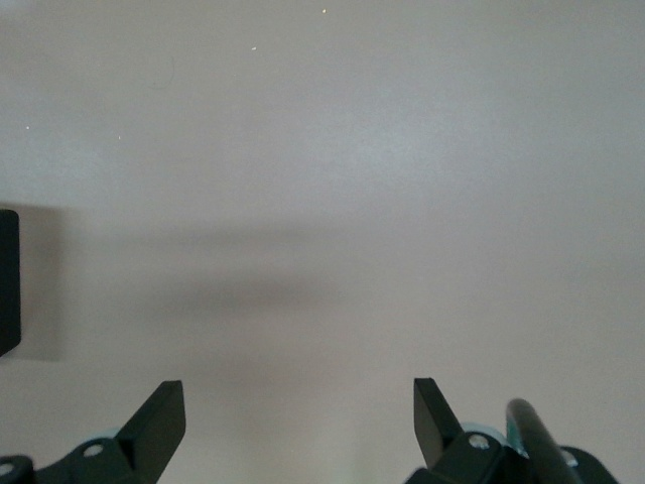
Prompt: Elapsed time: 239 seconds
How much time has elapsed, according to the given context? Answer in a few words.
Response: 239 seconds

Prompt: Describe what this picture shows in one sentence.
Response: Black gripper parts reach in from the bottom edge over a plain, pale grey surface, with a dark object partly visible at the left edge.

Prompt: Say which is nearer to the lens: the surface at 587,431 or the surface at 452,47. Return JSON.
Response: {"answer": "surface at 452,47"}

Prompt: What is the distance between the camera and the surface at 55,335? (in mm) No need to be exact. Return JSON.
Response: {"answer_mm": 635}

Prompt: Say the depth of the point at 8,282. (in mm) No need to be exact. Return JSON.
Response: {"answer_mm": 594}

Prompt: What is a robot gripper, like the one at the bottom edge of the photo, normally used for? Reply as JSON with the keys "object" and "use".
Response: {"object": "robot gripper", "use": "grasping and holding objects"}

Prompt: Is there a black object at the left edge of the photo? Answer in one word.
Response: Yes

